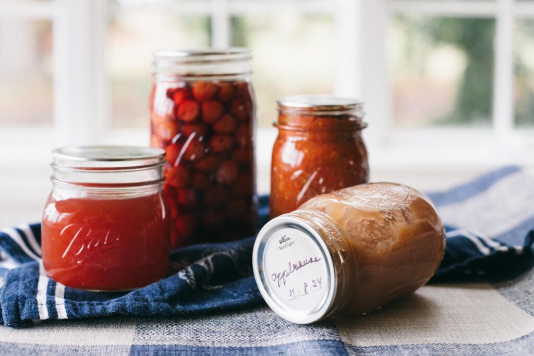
Measured point to point, the jar filled with cherries @ column 206, row 141 and the chunky red salsa @ column 315, row 156 are 9.0 centimetres apart.
Measured point to point, the silver metal lid @ column 108, row 164 and the jar lying on its side @ column 349, row 252 are 19.1 centimetres apart.
From the image, the width of the jar lying on its side @ column 349, row 252 is estimated at 8.5 centimetres.
Judging from the image, the jar lid with handwriting @ column 294, row 270 is about 7.5 centimetres long.
The real-world width of the jar filled with cherries @ column 206, row 141 is close to 8.1 centimetres.
The jar lid with handwriting @ column 294, row 270 lies at roughly 68.2 centimetres from the camera.
By real-world size, the winner out of the silver metal lid @ column 108, row 164 and the jar filled with cherries @ column 206, row 141 is the jar filled with cherries.
